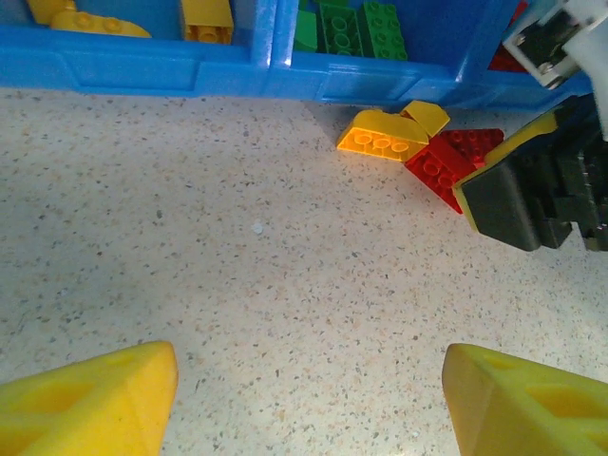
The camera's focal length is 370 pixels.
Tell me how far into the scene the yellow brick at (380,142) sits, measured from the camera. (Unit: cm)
About 28.7 centimeters from the camera.

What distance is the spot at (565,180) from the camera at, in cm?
17.9 centimeters, roughly.

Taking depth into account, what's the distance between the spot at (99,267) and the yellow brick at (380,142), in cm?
Just about 21.3 centimeters.

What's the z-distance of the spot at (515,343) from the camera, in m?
The camera is 0.292 meters from the spot at (515,343).

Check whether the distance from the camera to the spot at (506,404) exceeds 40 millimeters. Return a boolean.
true

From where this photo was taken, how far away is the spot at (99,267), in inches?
8.5 inches.

